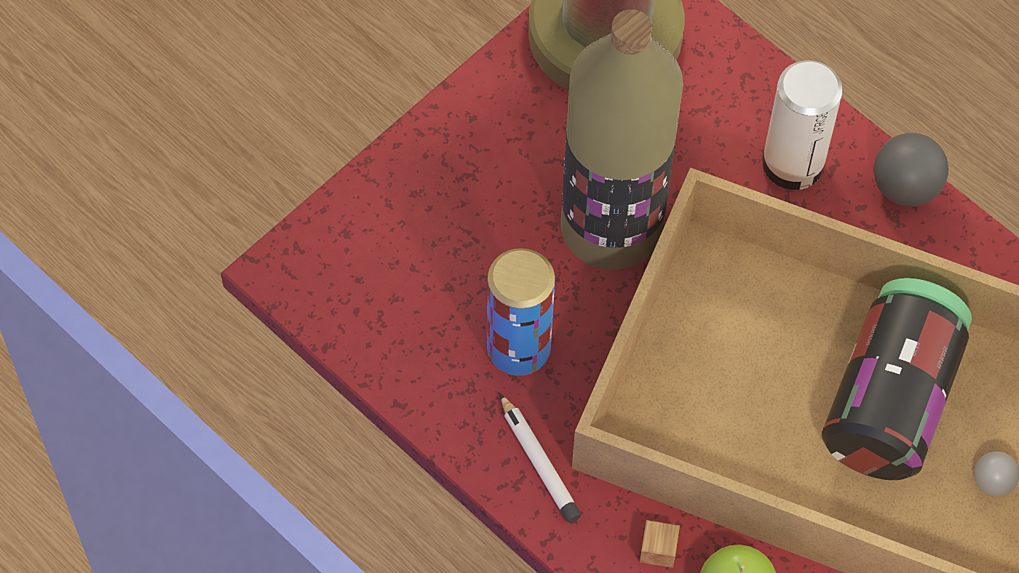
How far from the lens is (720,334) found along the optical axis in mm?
2119

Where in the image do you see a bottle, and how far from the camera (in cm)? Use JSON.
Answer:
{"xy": [619, 145], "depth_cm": 196.3}

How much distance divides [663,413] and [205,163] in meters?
1.273

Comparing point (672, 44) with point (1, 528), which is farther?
point (1, 528)

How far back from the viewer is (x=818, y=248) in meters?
2.121

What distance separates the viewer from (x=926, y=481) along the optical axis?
2.061 m

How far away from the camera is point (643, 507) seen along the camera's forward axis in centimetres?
205.1

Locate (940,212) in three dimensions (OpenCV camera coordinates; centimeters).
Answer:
(37.1, -6.4, 217.8)

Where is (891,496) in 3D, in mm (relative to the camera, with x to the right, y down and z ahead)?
(311, 170, 2055)

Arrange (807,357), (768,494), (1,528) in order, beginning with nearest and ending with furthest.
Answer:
(768,494)
(807,357)
(1,528)

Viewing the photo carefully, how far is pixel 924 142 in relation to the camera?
7.021ft

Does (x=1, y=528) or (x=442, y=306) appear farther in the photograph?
(x=1, y=528)

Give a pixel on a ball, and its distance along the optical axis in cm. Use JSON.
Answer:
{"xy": [910, 169], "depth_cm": 213.0}

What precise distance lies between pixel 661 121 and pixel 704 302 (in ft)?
0.775

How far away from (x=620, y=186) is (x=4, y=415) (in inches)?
50.14

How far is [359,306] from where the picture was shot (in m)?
2.131

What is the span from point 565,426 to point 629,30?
0.364m

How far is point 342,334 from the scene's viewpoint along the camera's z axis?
211.8 cm

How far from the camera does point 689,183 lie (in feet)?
6.898
